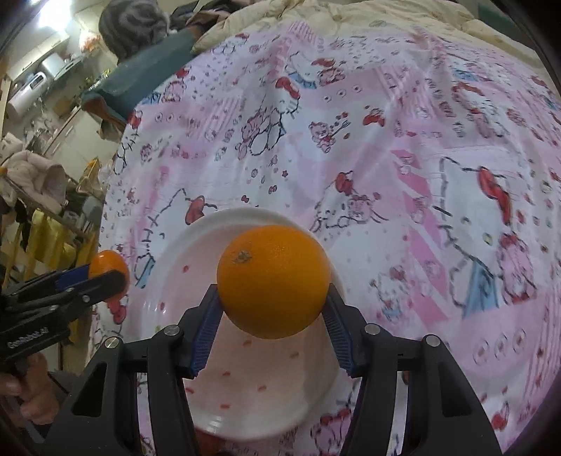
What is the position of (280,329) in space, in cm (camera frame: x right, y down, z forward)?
(0.4, 4.6, 9.7)

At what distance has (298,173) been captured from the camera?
0.671ft

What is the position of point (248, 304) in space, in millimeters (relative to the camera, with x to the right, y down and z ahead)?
(-11, 32, 95)

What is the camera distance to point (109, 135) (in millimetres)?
543

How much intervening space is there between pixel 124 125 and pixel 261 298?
18.02 inches

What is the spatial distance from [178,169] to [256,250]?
23.7 centimetres

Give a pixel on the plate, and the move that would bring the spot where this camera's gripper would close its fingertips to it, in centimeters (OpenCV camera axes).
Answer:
(182, 267), offset (-9.3, -0.2, 7.9)

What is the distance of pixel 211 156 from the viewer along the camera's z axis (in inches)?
10.63

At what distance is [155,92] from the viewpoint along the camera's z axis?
1.046 ft

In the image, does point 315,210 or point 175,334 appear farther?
point 315,210

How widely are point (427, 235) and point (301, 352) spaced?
13.0cm

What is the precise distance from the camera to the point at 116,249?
0.787 feet

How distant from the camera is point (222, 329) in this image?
0.18 metres

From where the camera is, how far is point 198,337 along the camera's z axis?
0.07 meters

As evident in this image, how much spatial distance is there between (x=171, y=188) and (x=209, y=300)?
21.6 centimetres

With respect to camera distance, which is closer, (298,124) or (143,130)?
(298,124)

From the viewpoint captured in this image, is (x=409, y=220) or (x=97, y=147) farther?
(x=97, y=147)

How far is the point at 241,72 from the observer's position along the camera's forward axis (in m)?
0.34
